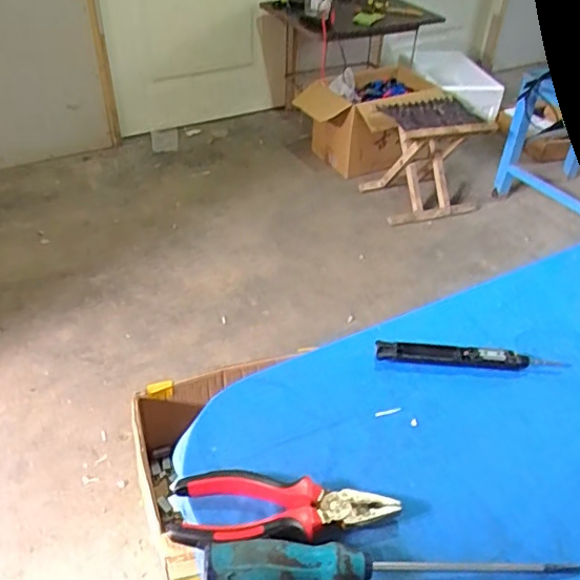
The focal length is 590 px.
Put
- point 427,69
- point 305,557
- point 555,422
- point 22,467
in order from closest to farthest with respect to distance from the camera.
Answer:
point 305,557 → point 555,422 → point 22,467 → point 427,69

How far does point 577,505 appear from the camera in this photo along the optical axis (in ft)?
1.447

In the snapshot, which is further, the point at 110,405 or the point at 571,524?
the point at 110,405

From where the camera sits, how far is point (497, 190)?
76.72 inches

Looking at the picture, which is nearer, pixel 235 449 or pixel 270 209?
pixel 235 449

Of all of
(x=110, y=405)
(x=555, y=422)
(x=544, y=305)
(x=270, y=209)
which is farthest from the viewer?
(x=270, y=209)

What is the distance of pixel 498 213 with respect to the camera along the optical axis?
1.917m

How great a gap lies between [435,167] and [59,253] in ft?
3.907

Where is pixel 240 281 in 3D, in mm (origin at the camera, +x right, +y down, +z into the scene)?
(-136, -24, 1601)

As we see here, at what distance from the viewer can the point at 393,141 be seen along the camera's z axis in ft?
6.588

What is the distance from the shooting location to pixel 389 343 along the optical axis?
0.547 m

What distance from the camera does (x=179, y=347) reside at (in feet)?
4.629

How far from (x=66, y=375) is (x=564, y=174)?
1792 mm

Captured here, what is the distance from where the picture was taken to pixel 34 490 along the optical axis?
44.12 inches

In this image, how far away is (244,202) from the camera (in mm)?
1895

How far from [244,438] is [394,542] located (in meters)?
0.139

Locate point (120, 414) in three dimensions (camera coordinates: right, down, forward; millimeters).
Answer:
(-367, 269, 1274)

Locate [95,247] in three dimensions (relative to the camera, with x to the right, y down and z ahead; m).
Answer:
(-0.570, -0.124, 1.722)

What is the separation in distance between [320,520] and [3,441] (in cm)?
102.1

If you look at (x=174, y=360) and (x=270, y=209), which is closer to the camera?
(x=174, y=360)

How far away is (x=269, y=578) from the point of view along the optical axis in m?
0.366

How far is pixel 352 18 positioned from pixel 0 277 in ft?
4.708

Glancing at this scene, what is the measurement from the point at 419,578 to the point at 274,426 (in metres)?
0.157
